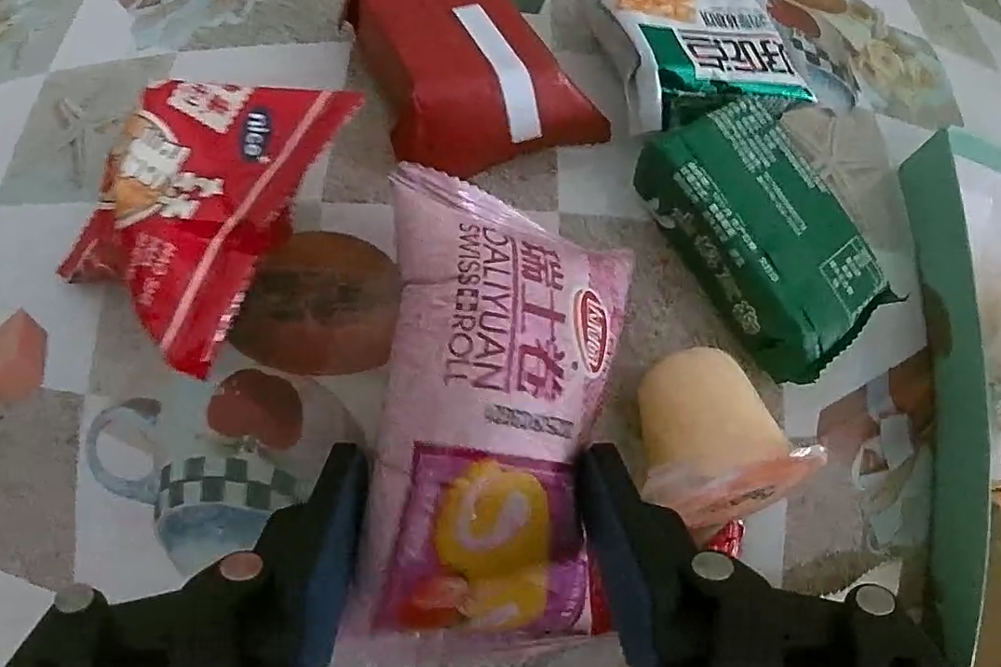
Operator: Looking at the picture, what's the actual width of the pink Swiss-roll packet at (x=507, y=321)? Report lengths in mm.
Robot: ~41 millimetres
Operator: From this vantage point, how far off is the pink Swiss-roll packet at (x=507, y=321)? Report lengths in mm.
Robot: ~113 millimetres
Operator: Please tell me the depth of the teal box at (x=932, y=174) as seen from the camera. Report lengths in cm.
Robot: ~14.5 centimetres
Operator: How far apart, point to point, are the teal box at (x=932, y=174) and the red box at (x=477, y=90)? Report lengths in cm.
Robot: ~15.9 centimetres
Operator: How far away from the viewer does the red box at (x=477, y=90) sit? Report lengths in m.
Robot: ~0.138 metres
